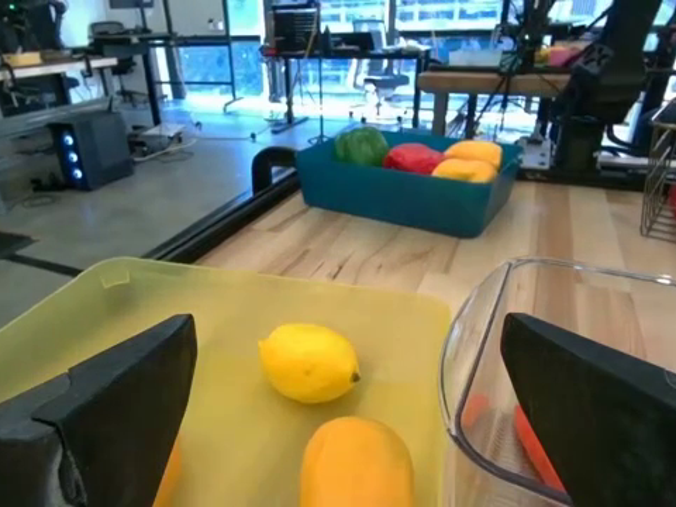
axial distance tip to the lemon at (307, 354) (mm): 142
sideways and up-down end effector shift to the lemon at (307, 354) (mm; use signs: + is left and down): +10, +93
